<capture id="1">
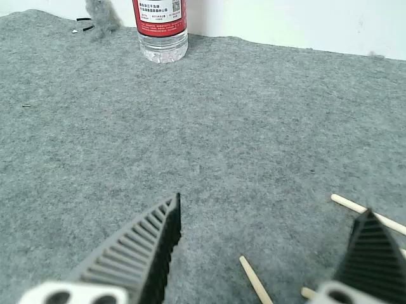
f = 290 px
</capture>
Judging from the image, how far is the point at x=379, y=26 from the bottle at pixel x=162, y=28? About 261 millimeters apart.
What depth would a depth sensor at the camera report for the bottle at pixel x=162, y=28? That's 330 millimeters.
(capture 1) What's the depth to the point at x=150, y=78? It's about 340 millimeters away.
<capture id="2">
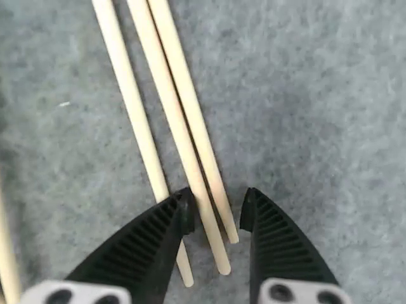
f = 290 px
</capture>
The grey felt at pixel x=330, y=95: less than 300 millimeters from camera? Yes.
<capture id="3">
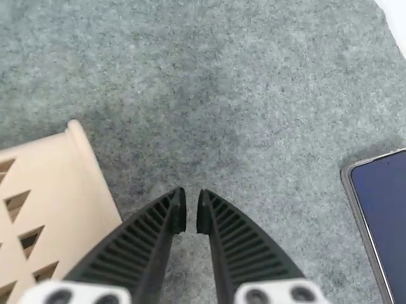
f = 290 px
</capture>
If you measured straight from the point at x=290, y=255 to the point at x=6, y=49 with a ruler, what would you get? It comes to 259 millimeters.
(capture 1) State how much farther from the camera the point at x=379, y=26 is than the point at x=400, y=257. Around 259 millimeters deeper.
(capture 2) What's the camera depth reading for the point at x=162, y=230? Estimated at 101 millimeters.
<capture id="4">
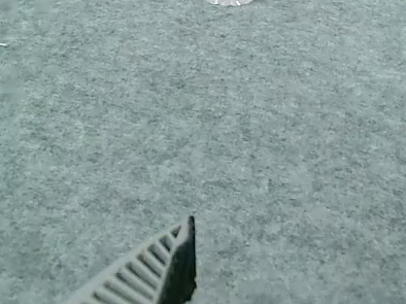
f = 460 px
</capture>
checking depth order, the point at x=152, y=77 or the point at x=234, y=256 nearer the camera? The point at x=234, y=256 sits closer.
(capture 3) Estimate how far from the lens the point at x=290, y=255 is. Depth: 226 millimeters.
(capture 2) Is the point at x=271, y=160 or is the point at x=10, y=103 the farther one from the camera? My answer is the point at x=271, y=160.
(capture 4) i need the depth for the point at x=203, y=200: The point at x=203, y=200 sits about 237 millimeters away.
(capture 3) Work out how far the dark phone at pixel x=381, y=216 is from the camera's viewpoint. Roughly 252 millimeters.
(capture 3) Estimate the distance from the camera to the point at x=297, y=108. 262 millimeters.
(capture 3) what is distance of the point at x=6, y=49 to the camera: It's 200 millimeters away.
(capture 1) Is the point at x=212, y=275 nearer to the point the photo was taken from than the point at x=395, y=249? No.
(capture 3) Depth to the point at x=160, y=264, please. It's roughly 100 millimeters from the lens.
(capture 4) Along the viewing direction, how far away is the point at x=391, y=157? About 262 millimeters.
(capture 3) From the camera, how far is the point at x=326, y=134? About 264 millimeters.
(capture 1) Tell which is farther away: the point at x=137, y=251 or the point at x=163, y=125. The point at x=163, y=125 is further away.
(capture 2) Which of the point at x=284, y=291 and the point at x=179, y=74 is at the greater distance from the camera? It would be the point at x=179, y=74.
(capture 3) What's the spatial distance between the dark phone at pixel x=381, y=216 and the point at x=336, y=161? The distance is about 60 millimeters.
